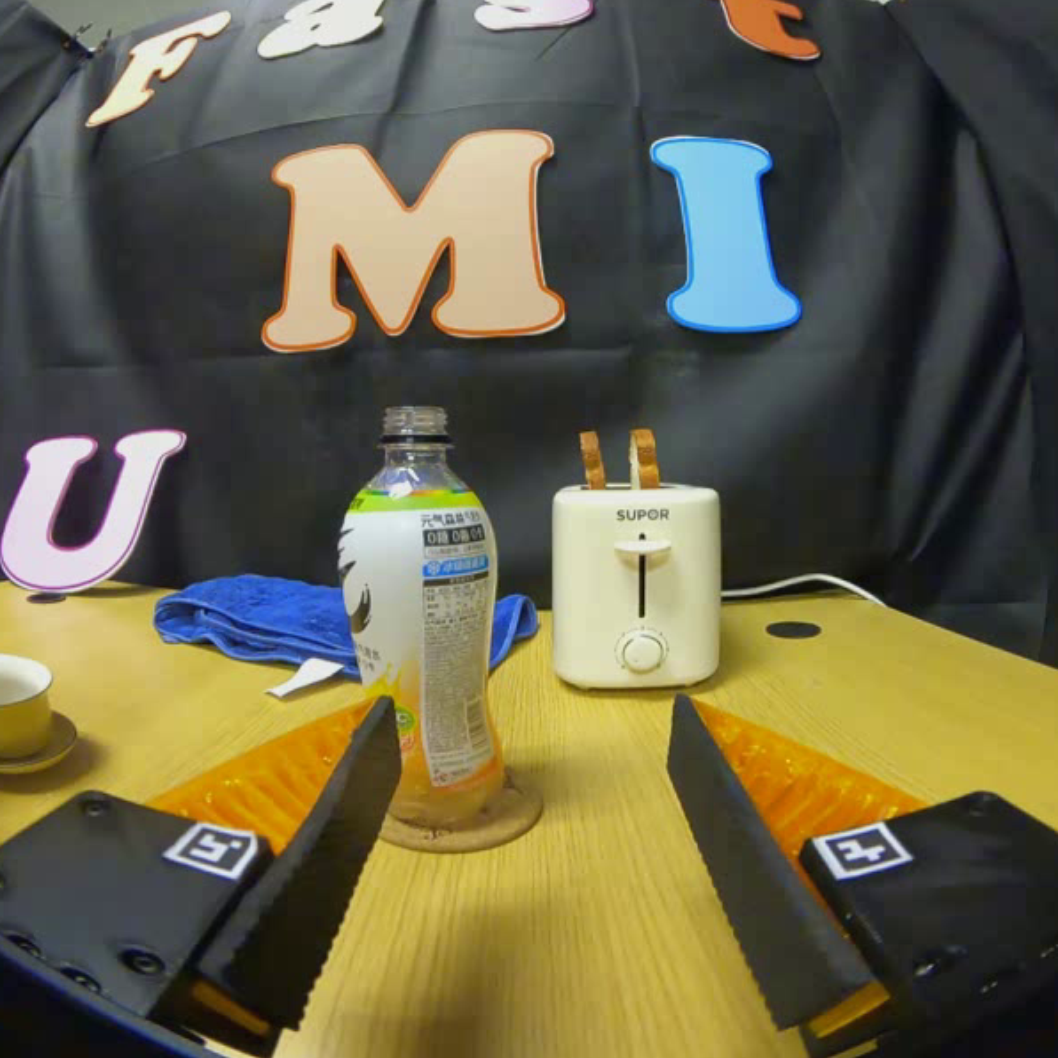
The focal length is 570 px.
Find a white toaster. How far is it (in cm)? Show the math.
Pixel: (634, 533)
Endpoints: (552, 585), (721, 585)
Size in the image = 721 − 552 = 169 px
Physical size ≈ 13.3 cm
Depth = focal length × physical size / size in the image = 570 × 13.3 / 169 = 44.9 cm
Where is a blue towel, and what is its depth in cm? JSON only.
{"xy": [270, 618], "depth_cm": 51.5}
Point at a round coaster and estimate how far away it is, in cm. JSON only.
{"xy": [508, 817], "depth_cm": 22.8}
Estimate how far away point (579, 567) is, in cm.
44.0
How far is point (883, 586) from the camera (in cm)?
68.7
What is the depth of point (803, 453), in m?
0.686
